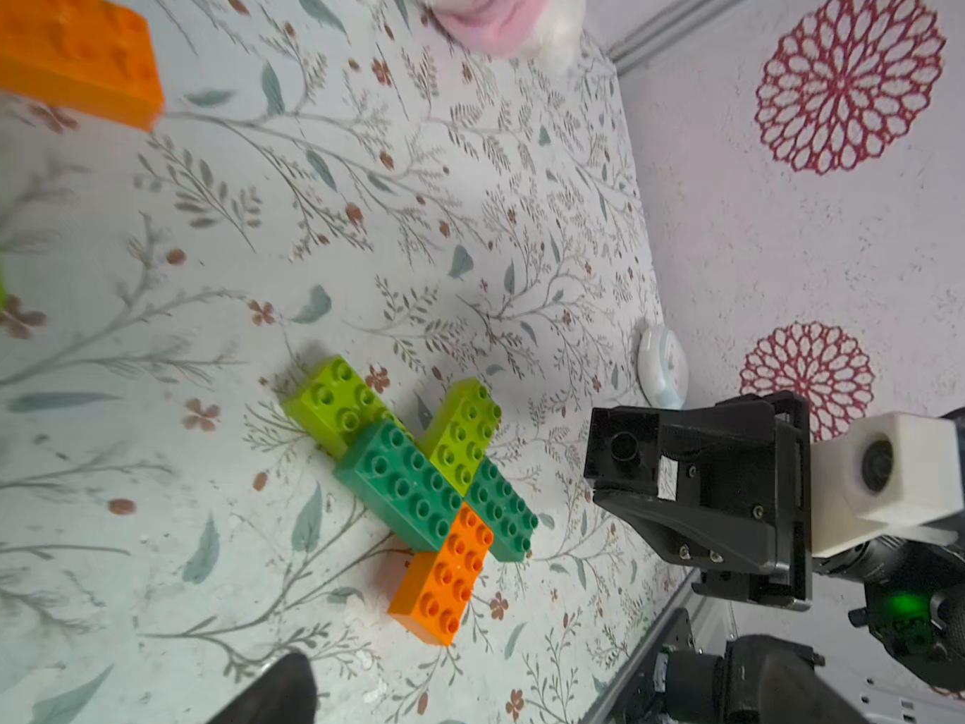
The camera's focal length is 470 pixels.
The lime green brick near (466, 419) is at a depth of 28.5 centimetres.
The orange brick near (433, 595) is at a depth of 24.5 centimetres.
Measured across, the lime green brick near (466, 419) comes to 3.5 centimetres.
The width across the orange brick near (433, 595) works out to 3.6 centimetres.
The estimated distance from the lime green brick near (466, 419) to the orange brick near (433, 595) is 9.4 centimetres.
